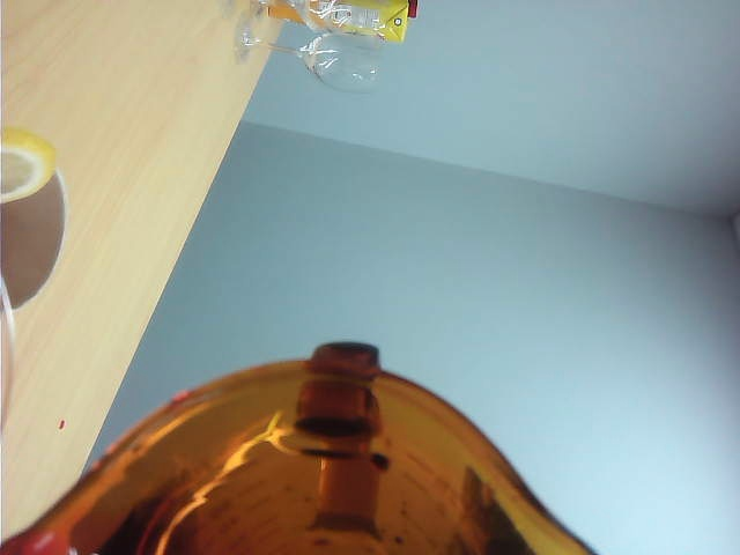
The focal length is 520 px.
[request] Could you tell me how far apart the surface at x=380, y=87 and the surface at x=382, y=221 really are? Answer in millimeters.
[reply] 549 millimeters
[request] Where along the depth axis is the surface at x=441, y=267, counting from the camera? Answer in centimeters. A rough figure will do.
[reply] 213 centimeters
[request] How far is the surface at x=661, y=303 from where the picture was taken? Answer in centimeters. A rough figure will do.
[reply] 217 centimeters
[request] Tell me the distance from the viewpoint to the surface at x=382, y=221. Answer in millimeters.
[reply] 2222 millimeters
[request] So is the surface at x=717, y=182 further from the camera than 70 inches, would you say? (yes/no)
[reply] Yes
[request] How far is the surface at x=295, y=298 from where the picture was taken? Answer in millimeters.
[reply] 1952 millimeters
